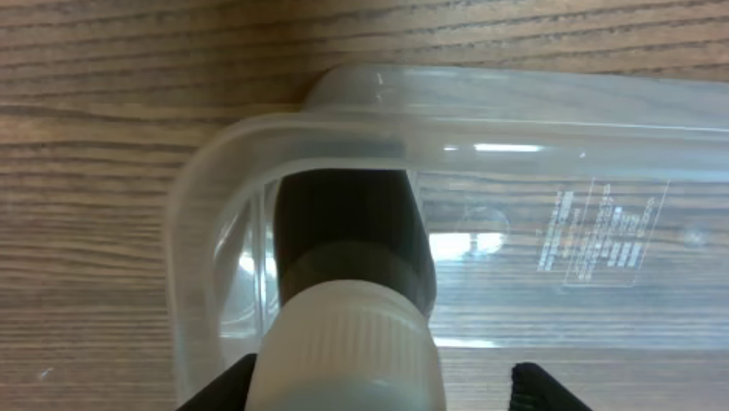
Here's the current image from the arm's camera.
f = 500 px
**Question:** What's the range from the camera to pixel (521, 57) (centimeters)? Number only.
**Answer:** 16

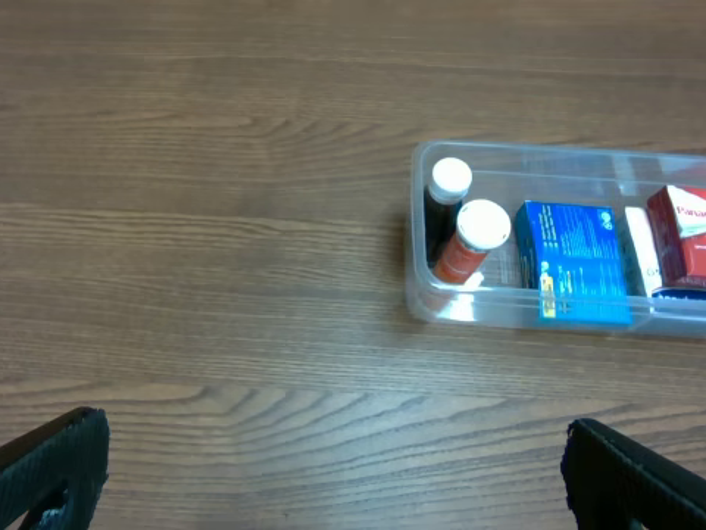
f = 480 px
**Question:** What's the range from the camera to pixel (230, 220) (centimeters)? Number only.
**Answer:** 45

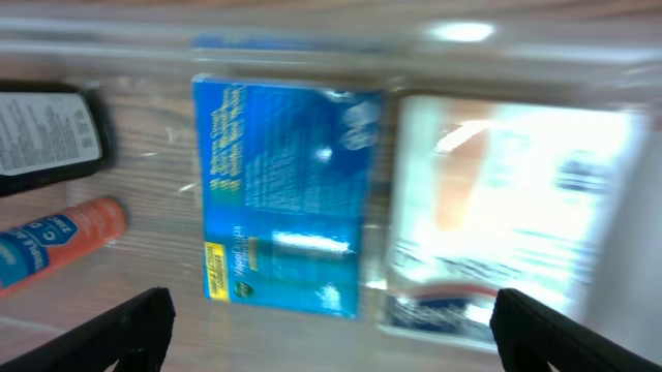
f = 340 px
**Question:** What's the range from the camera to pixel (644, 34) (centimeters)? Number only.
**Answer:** 15

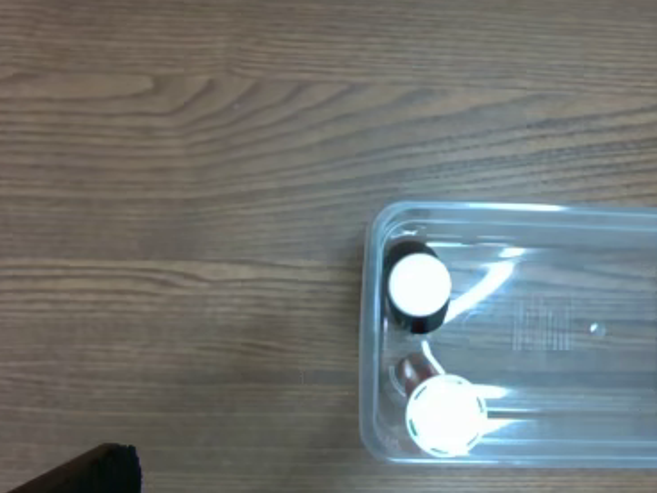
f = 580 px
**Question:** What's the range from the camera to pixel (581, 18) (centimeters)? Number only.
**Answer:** 39

